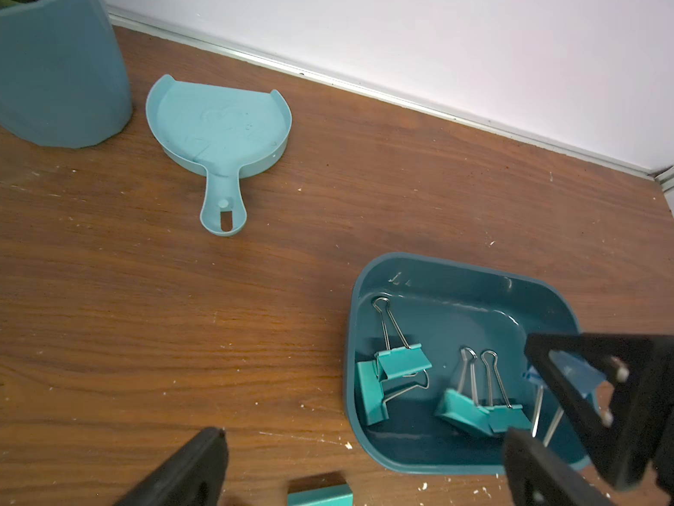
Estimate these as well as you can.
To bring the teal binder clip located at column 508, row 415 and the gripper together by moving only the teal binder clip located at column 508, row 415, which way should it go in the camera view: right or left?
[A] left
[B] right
[A]

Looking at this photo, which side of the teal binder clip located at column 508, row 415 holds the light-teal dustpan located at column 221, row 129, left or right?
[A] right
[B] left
[B]

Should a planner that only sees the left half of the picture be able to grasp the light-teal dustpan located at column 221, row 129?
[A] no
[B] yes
[B]

